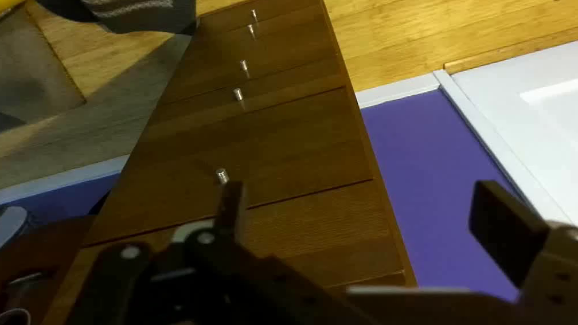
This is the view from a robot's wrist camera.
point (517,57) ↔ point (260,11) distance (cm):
87
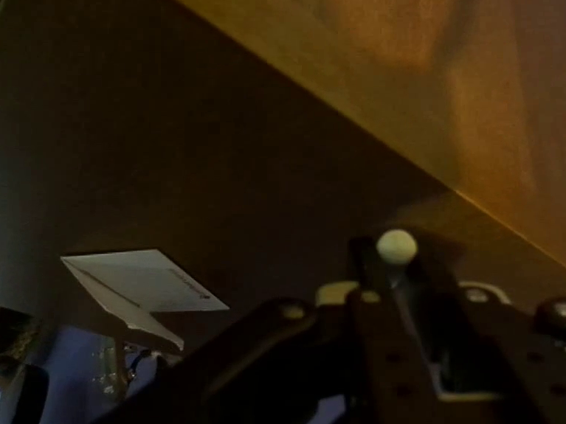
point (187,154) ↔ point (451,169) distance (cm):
11
